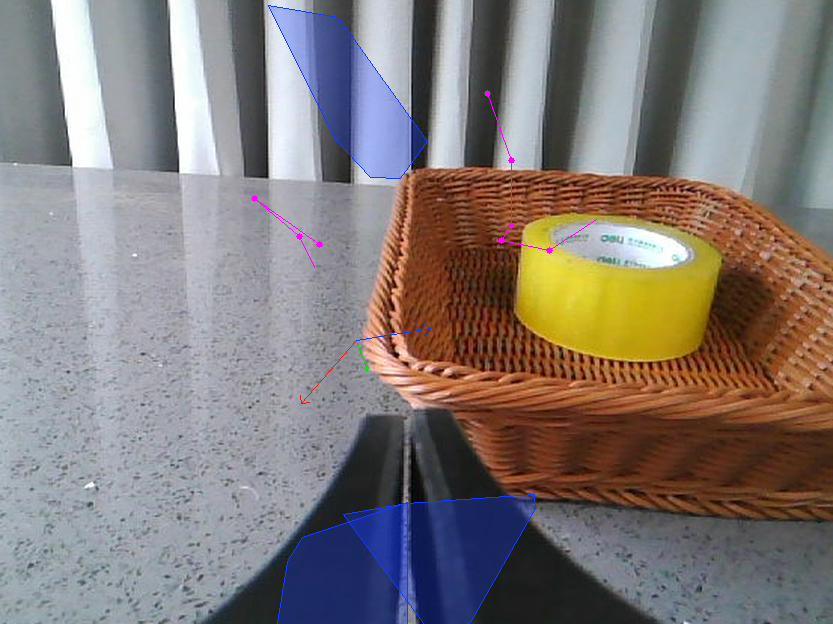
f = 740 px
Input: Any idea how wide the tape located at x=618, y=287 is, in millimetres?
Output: 110 millimetres
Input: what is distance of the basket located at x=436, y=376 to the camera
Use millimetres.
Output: 268 millimetres
